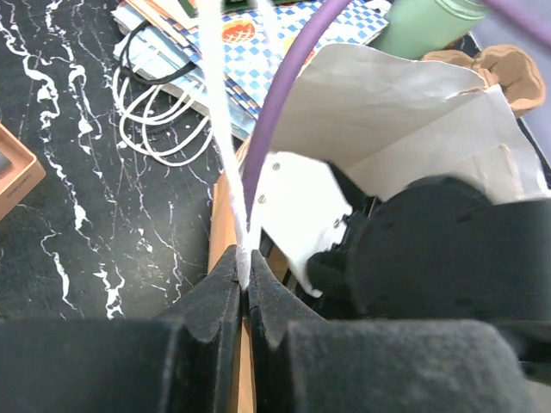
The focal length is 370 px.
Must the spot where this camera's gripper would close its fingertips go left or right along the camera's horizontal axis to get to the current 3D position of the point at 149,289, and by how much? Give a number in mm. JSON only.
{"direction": "left", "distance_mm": 126}

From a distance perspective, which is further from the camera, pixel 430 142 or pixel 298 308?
pixel 430 142

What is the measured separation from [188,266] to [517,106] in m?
0.51

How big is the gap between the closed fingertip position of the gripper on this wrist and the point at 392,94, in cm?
15.9

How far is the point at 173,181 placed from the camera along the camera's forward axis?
17.40 inches

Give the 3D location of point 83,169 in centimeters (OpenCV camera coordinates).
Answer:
(-22.0, -4.3, 41.2)

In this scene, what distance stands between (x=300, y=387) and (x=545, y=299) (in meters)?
0.09

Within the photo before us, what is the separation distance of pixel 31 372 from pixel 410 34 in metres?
0.60

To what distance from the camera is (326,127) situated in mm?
280

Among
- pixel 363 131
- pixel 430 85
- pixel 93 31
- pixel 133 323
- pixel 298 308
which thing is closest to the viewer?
pixel 133 323

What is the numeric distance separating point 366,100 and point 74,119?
0.35 m

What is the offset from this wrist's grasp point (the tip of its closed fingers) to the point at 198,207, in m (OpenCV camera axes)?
(-0.080, -0.018, 0.294)

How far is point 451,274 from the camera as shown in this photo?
0.12 meters

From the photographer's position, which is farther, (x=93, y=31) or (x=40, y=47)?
(x=93, y=31)

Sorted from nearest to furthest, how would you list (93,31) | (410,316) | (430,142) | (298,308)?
(298,308), (410,316), (430,142), (93,31)

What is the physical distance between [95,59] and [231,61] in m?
0.18

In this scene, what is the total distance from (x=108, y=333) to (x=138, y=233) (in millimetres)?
405

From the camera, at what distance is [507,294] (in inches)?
4.06

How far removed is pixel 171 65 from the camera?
1.474 feet

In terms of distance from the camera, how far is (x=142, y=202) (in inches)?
16.66

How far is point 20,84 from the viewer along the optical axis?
0.41m

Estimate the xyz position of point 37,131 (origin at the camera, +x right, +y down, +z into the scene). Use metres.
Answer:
(-0.273, -0.087, 0.407)

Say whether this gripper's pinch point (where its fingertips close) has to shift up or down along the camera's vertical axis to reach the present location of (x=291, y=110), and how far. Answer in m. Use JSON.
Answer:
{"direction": "up", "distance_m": 0.085}

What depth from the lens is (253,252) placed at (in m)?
0.14

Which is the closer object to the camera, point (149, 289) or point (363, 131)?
point (363, 131)

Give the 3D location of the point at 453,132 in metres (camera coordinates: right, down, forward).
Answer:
(0.114, -0.048, 0.246)

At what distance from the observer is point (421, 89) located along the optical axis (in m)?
0.24
